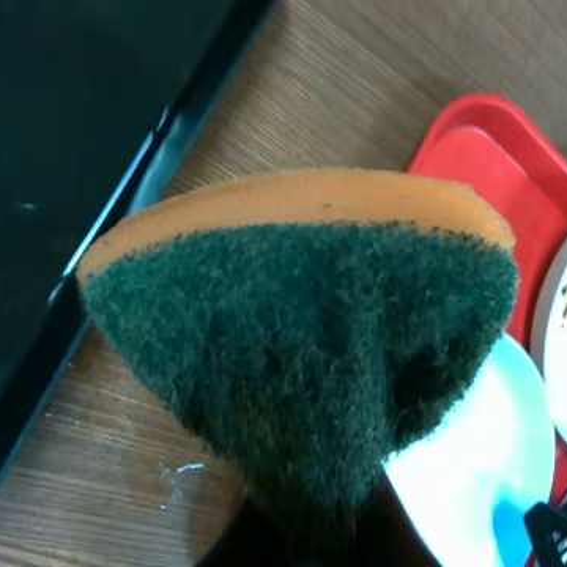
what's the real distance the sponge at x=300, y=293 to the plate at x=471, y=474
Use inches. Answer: ~10.8 in.
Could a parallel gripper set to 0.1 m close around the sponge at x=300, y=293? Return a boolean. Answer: True
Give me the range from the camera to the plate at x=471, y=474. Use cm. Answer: ~29.6 cm.
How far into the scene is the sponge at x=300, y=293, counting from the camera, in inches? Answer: ~2.4 in.
